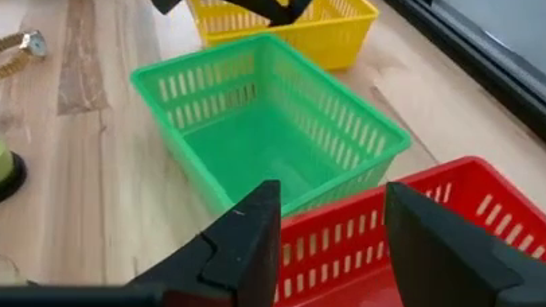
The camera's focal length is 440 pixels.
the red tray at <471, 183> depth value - 24 cm
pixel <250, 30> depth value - 44 cm
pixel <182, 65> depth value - 30 cm
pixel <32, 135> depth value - 33 cm
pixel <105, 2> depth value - 49 cm
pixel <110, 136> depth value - 33 cm
